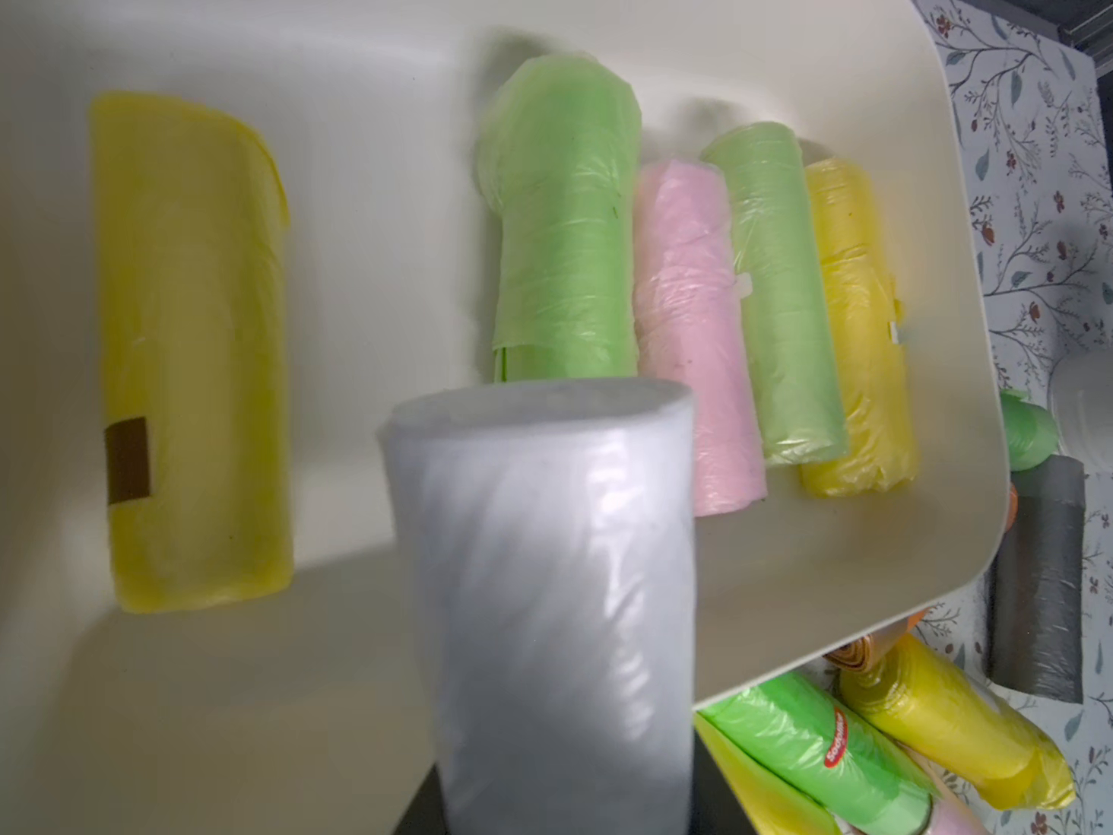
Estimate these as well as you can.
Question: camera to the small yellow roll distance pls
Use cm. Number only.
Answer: 13.5

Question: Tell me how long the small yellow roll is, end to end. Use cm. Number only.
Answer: 12.9

